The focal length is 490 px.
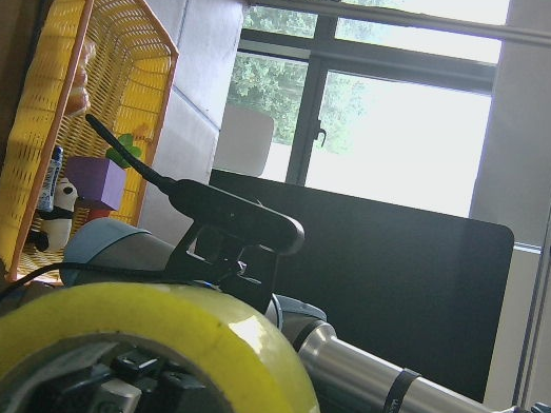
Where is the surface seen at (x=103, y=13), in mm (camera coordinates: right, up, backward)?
(-238, 267, -694)

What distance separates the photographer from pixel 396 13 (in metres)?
1.287

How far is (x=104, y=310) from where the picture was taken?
0.179 metres

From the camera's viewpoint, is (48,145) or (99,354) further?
(48,145)

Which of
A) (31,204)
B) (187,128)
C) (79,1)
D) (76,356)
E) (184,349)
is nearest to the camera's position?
(184,349)

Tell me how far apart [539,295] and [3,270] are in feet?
3.790

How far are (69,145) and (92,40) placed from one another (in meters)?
0.150

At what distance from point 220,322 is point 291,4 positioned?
51.79 inches

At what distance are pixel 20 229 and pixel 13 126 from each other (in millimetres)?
126

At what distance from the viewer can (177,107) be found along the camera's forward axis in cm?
105.8

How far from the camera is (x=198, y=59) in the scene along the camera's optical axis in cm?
112.3

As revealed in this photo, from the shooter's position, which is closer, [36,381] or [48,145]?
[36,381]

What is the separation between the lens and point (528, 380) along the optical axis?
1160mm

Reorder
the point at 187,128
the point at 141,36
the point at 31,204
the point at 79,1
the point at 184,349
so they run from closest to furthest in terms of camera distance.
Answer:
the point at 184,349
the point at 31,204
the point at 79,1
the point at 141,36
the point at 187,128

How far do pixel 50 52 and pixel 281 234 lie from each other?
41.3cm

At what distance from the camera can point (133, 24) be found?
734mm

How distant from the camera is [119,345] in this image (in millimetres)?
218

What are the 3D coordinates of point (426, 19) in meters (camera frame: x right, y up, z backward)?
(0.388, 0.482, -1.272)

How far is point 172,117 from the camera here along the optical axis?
104.2 centimetres

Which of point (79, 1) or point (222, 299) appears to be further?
point (79, 1)

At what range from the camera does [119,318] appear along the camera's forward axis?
0.581 feet

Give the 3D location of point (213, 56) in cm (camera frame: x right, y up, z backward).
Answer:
(-15.2, 36.9, -122.3)
